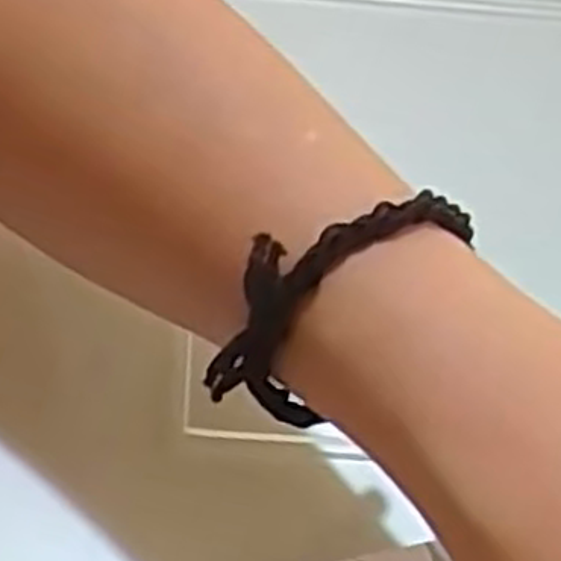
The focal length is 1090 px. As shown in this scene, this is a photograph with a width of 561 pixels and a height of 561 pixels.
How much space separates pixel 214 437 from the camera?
0.948ft

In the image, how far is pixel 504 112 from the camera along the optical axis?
0.482m

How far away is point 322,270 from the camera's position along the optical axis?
20.9 centimetres

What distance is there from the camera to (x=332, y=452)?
0.292 metres

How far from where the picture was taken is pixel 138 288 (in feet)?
0.866

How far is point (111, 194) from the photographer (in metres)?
0.238

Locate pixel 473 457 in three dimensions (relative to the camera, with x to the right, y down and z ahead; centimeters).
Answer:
(3.4, 3.1, 19.4)

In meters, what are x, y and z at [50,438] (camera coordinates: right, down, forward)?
(-0.062, 0.043, 0.294)

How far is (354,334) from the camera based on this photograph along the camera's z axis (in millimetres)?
207

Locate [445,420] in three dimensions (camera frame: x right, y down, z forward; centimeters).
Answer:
(2.9, 2.5, 19.7)

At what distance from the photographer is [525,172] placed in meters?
0.501

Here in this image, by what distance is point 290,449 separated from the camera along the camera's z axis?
0.290 meters
